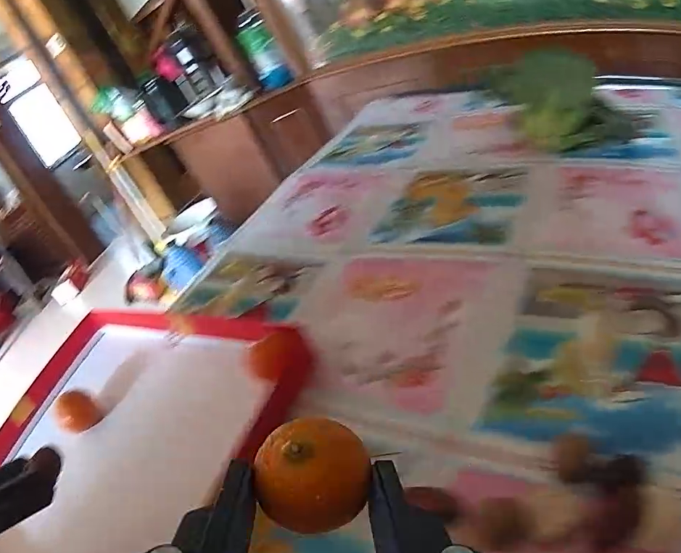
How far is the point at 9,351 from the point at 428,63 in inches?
135.81

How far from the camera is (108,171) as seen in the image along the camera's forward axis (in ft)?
6.41

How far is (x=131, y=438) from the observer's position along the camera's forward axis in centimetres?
27.3

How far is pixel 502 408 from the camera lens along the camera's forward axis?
0.683ft

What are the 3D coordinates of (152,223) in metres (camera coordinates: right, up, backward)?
(-0.948, 0.298, -2.142)

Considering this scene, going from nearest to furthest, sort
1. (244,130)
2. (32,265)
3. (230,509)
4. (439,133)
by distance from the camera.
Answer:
(230,509)
(439,133)
(244,130)
(32,265)

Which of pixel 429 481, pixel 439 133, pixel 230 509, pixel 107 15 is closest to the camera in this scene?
pixel 230 509

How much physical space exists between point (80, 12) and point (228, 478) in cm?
236.8

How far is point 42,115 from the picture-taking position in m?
4.07

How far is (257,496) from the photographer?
0.10m

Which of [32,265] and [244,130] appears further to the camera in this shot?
[32,265]

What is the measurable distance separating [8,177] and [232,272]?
3.77 metres

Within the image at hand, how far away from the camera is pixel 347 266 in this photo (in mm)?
362

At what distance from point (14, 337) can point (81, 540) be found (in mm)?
3759

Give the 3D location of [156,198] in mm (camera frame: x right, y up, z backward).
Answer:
(-903, 414, -2080)

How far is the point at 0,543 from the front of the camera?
225 mm

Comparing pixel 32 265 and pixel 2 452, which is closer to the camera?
pixel 2 452

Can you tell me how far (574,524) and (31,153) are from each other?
3.97 m

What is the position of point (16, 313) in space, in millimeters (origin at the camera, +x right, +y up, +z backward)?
(-2960, -210, -3317)

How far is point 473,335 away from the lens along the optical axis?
10.02 inches

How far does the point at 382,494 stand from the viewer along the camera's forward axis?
94 millimetres

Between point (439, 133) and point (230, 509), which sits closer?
point (230, 509)

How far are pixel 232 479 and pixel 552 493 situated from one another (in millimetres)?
129
